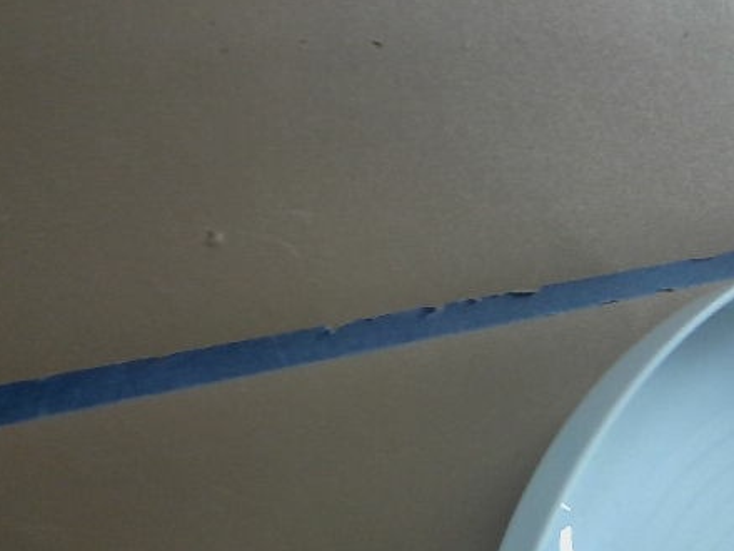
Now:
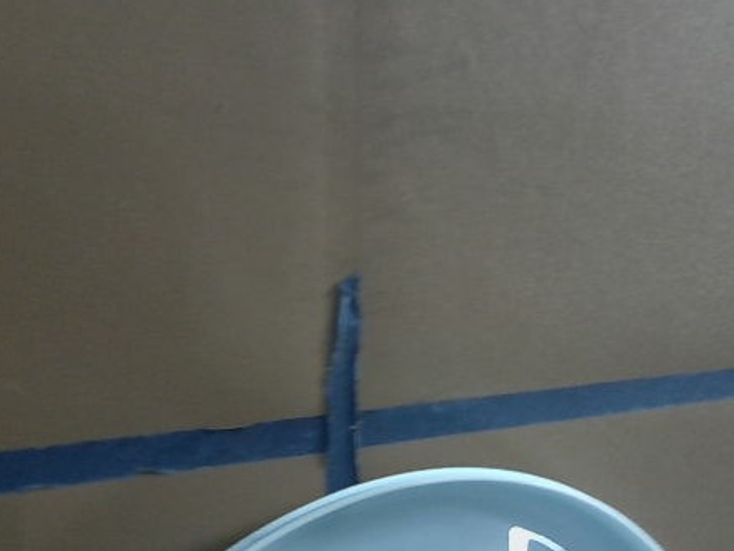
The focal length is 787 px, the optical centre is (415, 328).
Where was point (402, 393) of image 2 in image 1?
out of view
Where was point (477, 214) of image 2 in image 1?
out of view
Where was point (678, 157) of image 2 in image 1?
out of view
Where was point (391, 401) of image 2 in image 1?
out of view
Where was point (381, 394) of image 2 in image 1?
out of view
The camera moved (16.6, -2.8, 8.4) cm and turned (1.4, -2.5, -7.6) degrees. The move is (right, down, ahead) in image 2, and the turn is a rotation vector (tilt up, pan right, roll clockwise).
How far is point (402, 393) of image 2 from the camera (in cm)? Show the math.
Same point in image 1: out of view, so can't triangulate
Depth by eye: about 21.3 cm
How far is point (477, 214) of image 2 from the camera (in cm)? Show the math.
Same point in image 1: out of view, so can't triangulate
Depth by eye: about 21.7 cm
